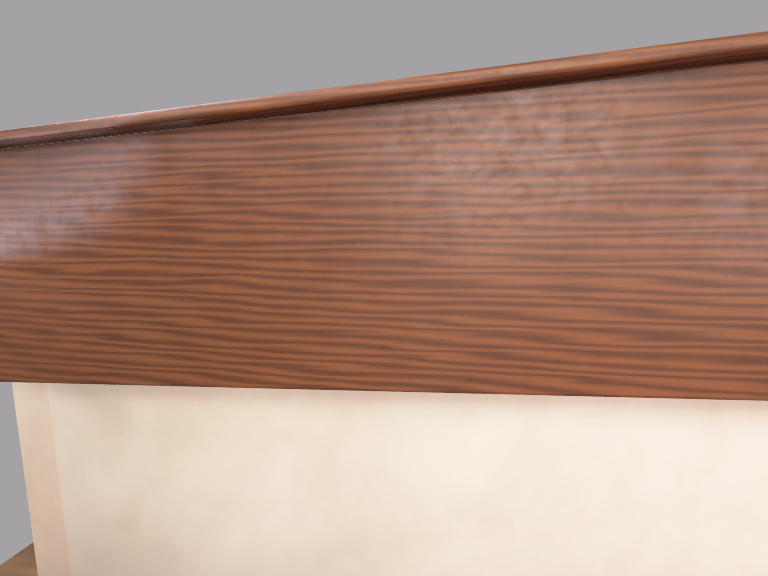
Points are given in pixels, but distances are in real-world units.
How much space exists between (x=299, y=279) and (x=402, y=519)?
0.77m

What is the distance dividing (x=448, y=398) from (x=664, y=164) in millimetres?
729

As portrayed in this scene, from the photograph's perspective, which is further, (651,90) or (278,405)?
(278,405)

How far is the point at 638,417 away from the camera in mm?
896

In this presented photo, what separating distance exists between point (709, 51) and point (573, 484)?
39.79 inches

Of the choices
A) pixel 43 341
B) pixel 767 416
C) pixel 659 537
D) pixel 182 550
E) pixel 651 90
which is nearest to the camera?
pixel 651 90

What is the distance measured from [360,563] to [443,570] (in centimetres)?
24.9

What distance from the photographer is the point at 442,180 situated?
2.588 feet

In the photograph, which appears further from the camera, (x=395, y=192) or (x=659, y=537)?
(x=659, y=537)

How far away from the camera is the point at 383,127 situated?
2.625 feet

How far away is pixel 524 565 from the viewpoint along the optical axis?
0.98 meters

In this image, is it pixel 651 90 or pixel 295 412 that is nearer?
pixel 651 90

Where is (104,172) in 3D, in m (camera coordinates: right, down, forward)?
(-0.743, -0.307, 0.933)

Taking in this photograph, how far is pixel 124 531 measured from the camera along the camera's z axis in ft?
3.96

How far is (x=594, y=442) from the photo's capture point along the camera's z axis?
0.92 m

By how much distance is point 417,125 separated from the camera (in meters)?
0.79

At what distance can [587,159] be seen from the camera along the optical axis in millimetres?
735

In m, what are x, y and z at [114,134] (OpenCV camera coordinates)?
(-0.708, -0.403, 0.921)

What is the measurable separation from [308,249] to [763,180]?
950 millimetres

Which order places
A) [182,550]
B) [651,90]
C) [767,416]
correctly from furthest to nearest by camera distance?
[182,550], [767,416], [651,90]

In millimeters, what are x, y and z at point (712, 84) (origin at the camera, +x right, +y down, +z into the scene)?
(643, -398, 686)

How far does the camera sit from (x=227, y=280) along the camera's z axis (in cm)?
90.1

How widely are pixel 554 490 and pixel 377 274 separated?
0.76m
